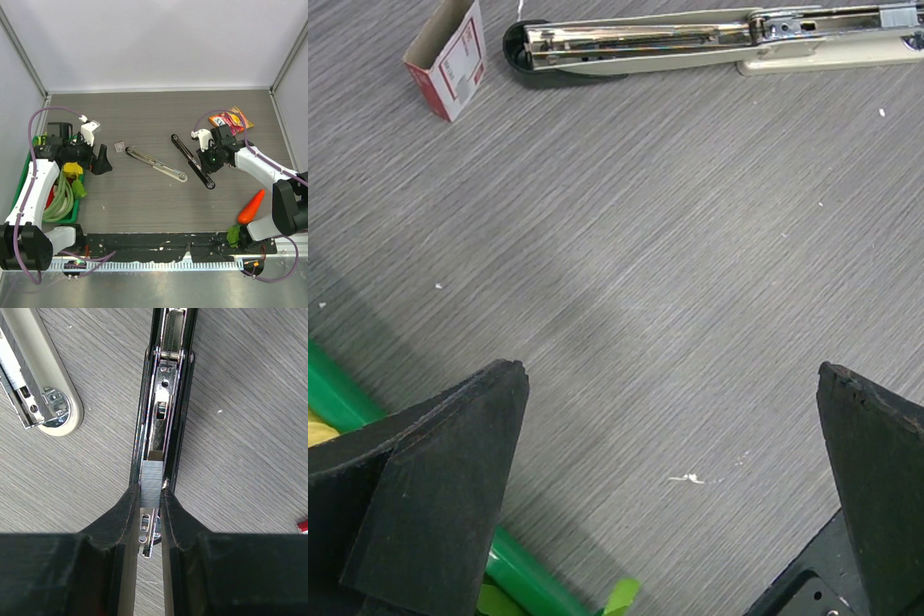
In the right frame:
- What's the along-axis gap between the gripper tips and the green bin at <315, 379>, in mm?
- 28 millimeters
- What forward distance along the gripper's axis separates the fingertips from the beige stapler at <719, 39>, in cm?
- 22.3 centimeters
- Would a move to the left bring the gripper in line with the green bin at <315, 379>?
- yes
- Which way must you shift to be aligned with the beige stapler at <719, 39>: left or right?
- right
